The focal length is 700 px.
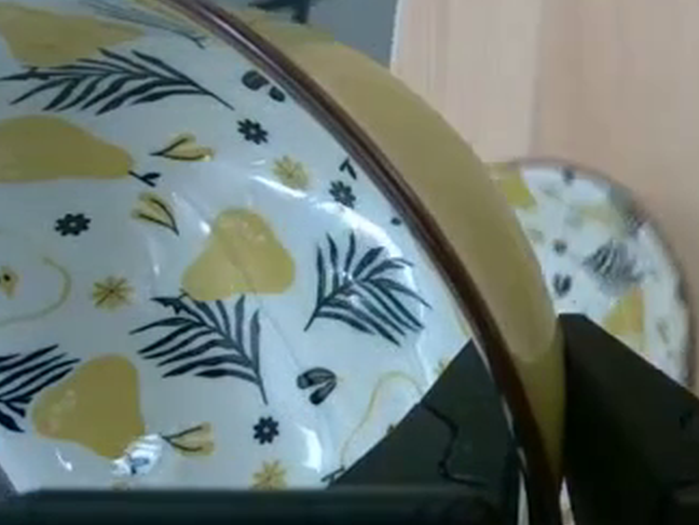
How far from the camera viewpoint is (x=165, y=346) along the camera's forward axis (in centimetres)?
17.0

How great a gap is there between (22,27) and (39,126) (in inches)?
1.00

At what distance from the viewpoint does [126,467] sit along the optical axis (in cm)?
16.7

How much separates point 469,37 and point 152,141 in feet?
0.71

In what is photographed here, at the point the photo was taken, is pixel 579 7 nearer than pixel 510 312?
No

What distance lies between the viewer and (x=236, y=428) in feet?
0.55

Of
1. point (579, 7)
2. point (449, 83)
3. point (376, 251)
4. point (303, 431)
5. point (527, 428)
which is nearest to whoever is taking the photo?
point (527, 428)

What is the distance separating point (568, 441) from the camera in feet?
0.30

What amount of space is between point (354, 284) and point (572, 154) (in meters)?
0.16

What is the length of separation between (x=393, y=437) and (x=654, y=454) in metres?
0.02

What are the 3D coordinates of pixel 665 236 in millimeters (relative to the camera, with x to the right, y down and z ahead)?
(113, -9, 236)

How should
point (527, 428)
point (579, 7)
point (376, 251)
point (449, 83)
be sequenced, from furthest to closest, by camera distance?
point (449, 83), point (579, 7), point (376, 251), point (527, 428)

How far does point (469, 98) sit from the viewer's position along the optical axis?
32.2 centimetres

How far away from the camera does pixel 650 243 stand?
23.5cm

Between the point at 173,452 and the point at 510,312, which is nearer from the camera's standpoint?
the point at 510,312

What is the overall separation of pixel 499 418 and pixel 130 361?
119mm

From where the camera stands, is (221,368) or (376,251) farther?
(221,368)

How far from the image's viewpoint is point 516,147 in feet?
0.97

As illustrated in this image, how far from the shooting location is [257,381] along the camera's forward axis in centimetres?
16.6

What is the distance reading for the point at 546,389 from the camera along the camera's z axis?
0.08 m

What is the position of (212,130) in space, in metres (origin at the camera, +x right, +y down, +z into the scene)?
(-0.027, -0.027, 0.148)

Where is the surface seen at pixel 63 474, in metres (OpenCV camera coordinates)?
(-0.061, 0.046, 0.167)

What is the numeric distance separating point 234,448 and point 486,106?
8.05 inches
